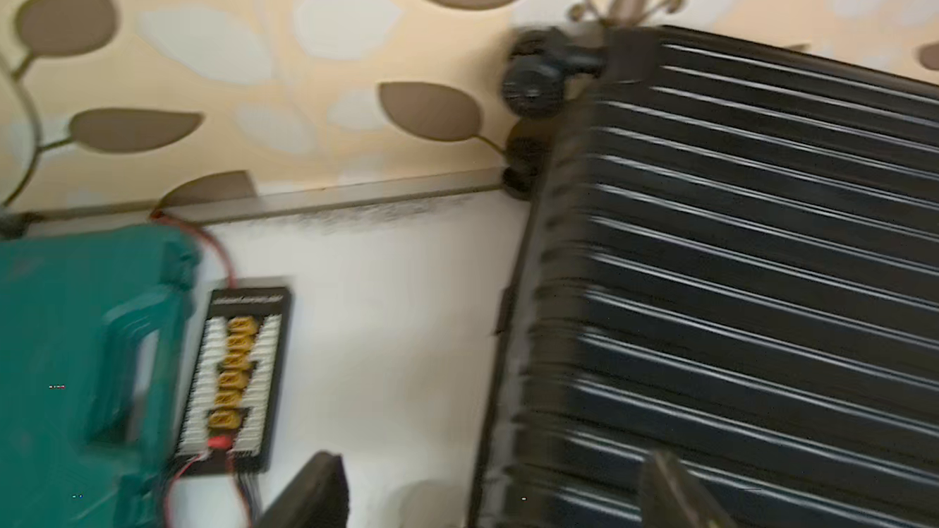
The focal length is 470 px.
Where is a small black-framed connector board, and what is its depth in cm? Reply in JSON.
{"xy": [239, 360], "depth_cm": 38.4}
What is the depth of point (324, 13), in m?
0.343
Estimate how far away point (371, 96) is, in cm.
41.4
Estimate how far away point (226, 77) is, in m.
0.373
